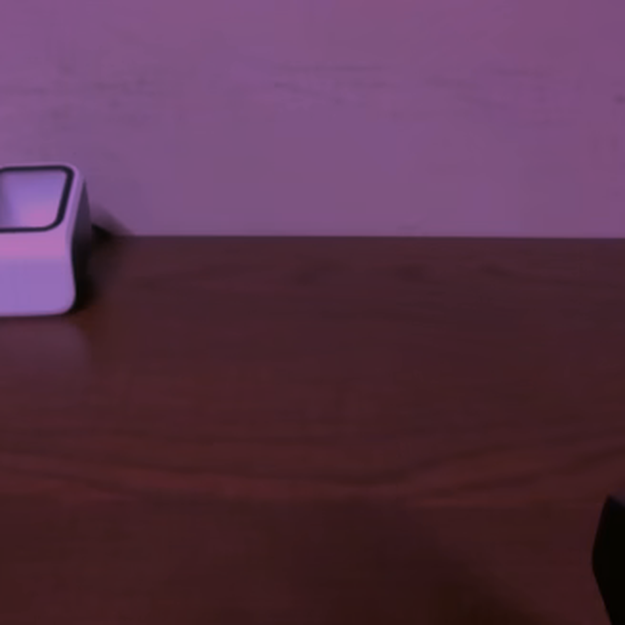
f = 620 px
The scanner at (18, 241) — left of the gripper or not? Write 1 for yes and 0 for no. 1
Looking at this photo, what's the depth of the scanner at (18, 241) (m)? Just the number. 0.451
